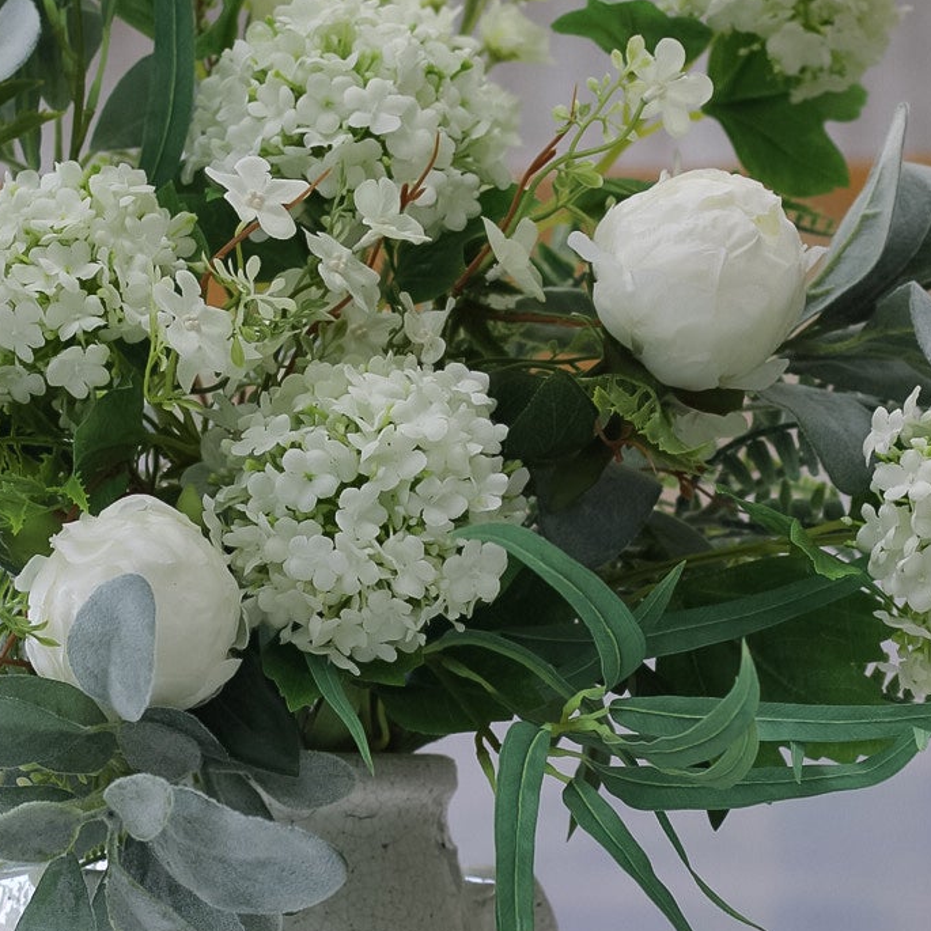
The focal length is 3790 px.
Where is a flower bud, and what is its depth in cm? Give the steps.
Position in the image: (700, 279)
Edge pixels: (632, 197), (774, 378)
Size in pixels = sqrt((774 - 632)^2 + (378 - 197)^2) = 230 px
True size: about 6.7 cm
Depth = focal length * true size / size in pixels = 3790 * 6.7 / 230 = 110.4 cm
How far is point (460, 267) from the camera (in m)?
1.17
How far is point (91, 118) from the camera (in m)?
1.20
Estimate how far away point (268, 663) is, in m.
1.11
